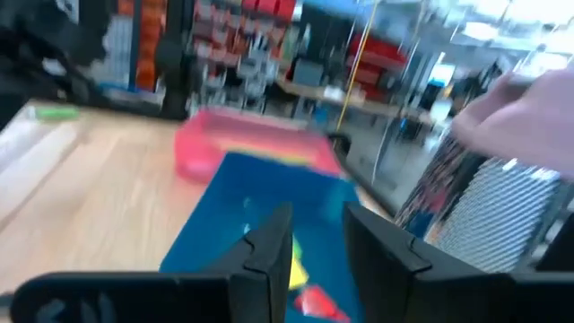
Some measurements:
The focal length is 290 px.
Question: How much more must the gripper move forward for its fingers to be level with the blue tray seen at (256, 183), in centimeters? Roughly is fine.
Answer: About 30 centimeters along the axis.

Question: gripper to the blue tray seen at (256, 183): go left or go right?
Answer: Should be left.

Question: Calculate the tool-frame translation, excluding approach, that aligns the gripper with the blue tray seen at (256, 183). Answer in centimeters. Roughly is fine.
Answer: Move the gripper 6 centimeters left and 12 centimeters down.

